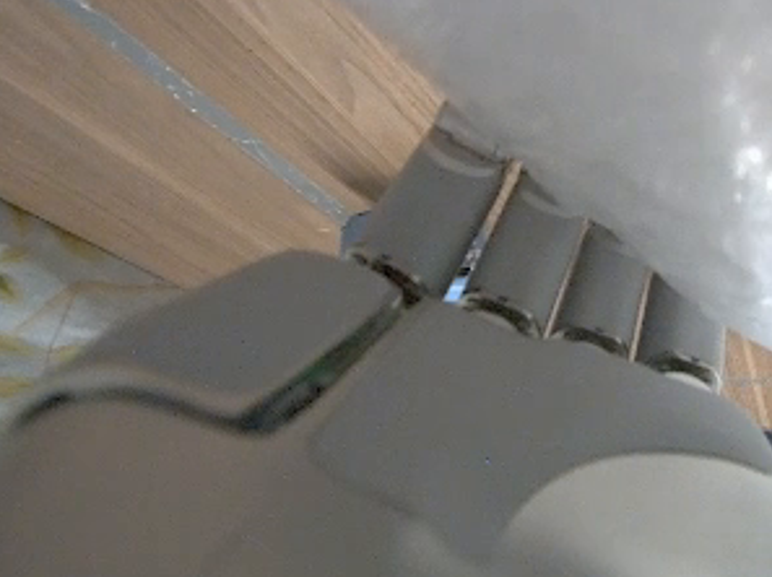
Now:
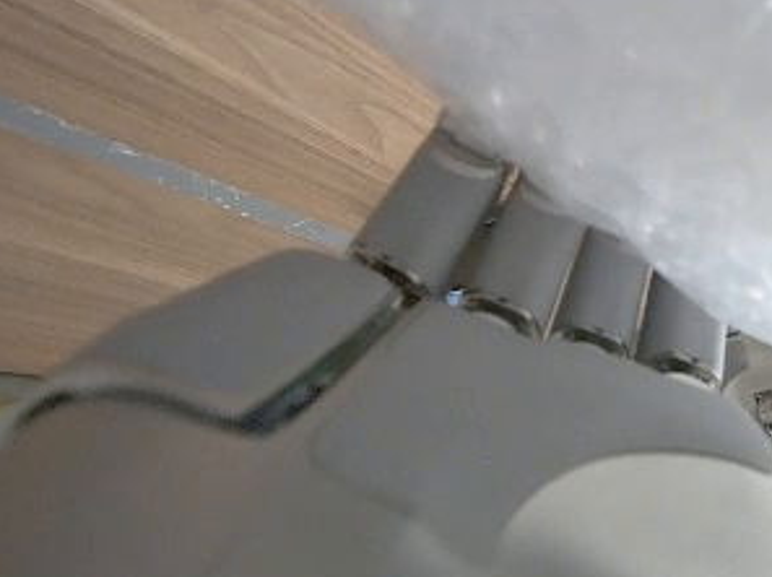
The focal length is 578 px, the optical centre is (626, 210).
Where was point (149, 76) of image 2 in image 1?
out of view
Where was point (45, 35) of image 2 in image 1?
out of view
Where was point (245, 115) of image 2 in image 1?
[217, 21]
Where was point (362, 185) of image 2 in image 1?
[323, 132]
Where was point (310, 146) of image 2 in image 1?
[278, 76]
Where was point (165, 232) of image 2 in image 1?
[107, 95]
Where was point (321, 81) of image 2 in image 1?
[304, 21]
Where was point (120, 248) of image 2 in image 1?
[57, 91]
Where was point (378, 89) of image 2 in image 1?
[362, 52]
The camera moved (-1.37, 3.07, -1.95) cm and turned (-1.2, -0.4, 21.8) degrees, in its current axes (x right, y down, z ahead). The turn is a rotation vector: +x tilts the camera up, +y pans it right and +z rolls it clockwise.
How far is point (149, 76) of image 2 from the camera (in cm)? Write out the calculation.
In image 1: out of view, so can't triangulate
Depth ≈ 23.8 cm
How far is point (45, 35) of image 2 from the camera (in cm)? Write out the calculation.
In image 1: out of view, so can't triangulate
Depth ≈ 21.4 cm
